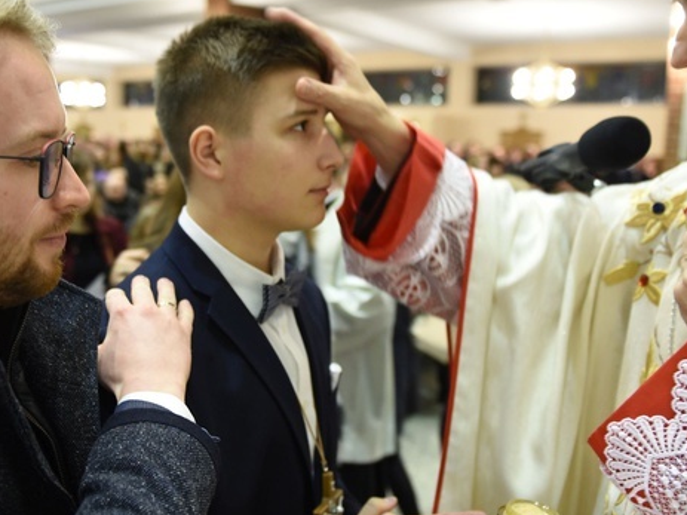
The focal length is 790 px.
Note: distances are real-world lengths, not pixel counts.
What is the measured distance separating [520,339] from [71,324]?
90 cm

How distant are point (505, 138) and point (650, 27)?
130 inches

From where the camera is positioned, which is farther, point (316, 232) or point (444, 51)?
point (444, 51)

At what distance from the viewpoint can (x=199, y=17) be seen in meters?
9.60

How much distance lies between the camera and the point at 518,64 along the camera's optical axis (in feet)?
48.4

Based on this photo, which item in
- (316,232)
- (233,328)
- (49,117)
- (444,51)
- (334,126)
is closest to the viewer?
(49,117)

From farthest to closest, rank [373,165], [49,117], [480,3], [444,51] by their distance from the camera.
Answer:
[444,51], [480,3], [373,165], [49,117]

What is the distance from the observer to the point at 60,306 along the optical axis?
4.00ft

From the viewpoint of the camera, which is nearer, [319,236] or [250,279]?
[250,279]

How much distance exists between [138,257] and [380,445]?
4.73ft

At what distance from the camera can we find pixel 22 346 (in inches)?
45.2

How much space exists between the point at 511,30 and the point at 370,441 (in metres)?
10.5

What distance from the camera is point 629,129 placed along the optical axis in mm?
1550

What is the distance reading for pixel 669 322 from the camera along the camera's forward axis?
1461 mm

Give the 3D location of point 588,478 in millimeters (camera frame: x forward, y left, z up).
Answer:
(1678, -508, -461)

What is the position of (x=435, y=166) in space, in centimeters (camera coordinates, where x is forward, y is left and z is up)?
(168, -19, 19)

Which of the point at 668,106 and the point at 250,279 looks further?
the point at 668,106

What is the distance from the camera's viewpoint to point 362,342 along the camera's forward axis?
11.2 feet

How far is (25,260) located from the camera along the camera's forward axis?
3.34 feet

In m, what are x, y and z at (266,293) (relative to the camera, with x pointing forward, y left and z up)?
(1.56, 0.15, -0.07)

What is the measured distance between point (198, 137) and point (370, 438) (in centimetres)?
219

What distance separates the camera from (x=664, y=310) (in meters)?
1.49

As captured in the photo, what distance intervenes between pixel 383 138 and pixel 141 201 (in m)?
5.38
